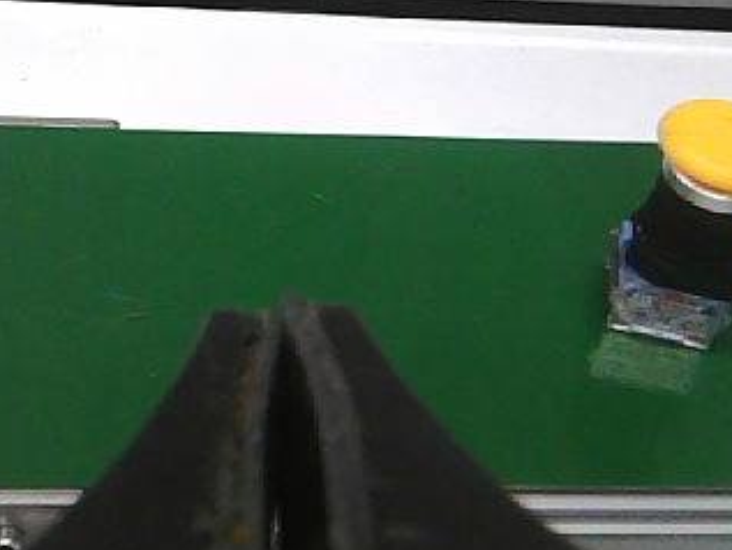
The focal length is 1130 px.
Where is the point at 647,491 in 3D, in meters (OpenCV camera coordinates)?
(0.079, 0.060, 0.341)

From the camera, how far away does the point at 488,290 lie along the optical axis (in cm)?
38.4

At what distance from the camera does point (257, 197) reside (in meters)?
0.399

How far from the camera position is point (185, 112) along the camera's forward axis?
1.737 ft

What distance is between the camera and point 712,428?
0.357m

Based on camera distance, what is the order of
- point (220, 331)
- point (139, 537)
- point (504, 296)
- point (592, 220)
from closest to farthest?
1. point (139, 537)
2. point (220, 331)
3. point (504, 296)
4. point (592, 220)

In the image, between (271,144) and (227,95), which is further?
(227,95)

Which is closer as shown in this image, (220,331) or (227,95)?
(220,331)

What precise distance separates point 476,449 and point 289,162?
13.0cm

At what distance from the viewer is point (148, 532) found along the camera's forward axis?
0.075 meters

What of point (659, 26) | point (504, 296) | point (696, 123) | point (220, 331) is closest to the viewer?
point (220, 331)

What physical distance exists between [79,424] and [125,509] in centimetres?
25.7

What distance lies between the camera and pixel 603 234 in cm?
41.0

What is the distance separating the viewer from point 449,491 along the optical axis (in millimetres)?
83

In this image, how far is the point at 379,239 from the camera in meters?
0.393

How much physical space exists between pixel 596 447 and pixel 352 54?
291 mm

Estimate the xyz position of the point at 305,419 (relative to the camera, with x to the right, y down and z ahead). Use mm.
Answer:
(-5, 13, 105)

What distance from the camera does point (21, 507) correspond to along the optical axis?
0.306 meters

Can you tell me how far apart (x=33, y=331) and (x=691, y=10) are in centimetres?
43.4

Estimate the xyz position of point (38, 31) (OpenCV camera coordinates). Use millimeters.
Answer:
(-167, -123, 556)

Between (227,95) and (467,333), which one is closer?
(467,333)

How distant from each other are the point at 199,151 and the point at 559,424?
15.8cm
